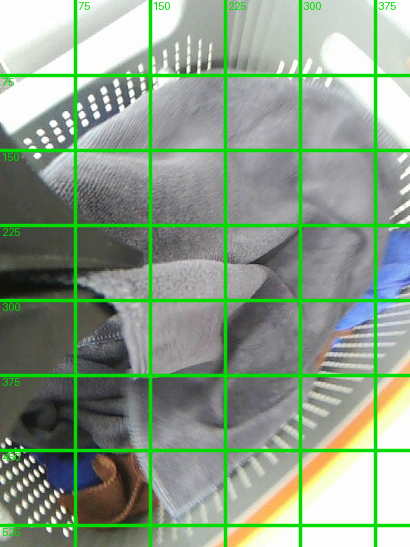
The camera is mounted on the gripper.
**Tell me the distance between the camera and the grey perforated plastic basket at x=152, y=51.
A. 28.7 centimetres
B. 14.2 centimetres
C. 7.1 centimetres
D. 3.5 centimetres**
A.

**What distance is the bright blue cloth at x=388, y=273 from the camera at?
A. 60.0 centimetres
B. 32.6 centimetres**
B.

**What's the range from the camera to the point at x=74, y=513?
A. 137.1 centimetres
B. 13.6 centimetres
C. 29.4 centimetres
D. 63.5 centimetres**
C.

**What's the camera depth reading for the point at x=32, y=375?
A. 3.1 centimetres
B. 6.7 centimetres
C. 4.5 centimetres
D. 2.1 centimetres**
B.

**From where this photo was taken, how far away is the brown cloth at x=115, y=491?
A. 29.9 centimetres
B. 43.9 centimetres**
A.

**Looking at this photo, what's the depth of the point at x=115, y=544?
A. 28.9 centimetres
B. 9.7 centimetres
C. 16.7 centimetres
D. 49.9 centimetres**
A.

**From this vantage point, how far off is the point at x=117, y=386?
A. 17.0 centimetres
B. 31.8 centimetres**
B.

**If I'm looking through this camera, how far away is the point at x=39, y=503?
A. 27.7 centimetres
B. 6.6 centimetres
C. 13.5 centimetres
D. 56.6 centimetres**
A.

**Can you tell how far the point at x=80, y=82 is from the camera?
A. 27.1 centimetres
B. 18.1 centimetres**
A.

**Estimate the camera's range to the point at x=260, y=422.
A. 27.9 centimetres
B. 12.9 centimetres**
A.

